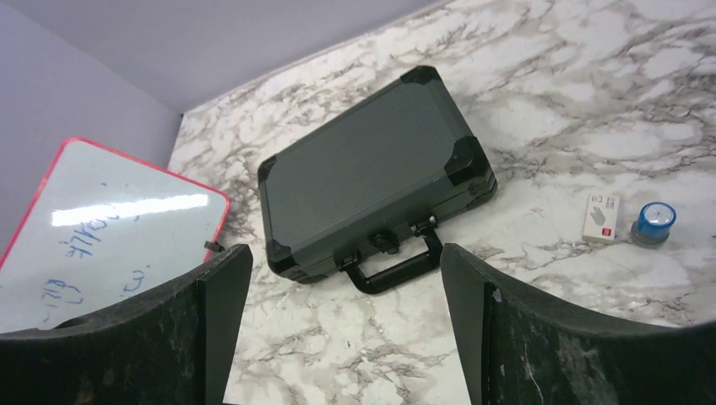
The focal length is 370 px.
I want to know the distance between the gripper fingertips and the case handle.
36.1 cm.
